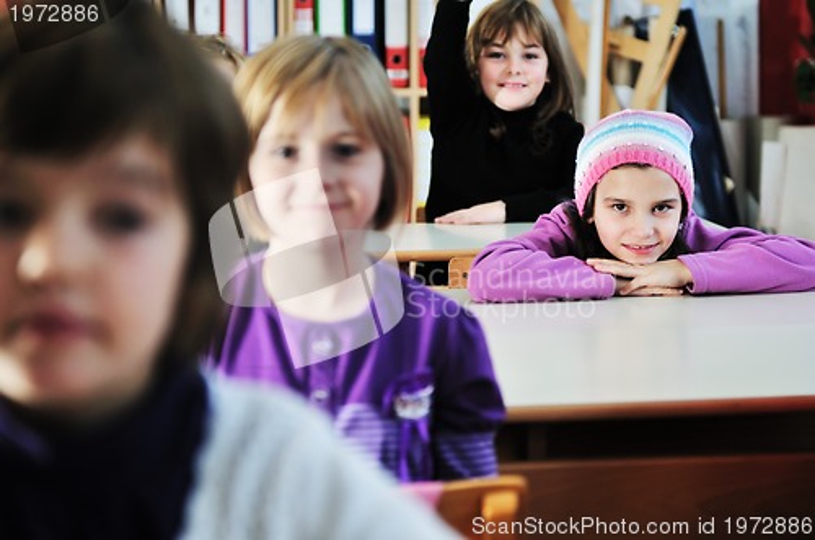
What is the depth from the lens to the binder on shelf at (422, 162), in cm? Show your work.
Opposite edges: (423, 117), (422, 207)
Real span across the line of sight: about 30.6 cm
Apparent span = sqrt((423 - 422)^2 + (207 - 117)^2) = 90 px
Focal length: about 1100 px
Depth = focal length * real span / apparent span = 1100 * 30.6 / 90 = 374.0 cm
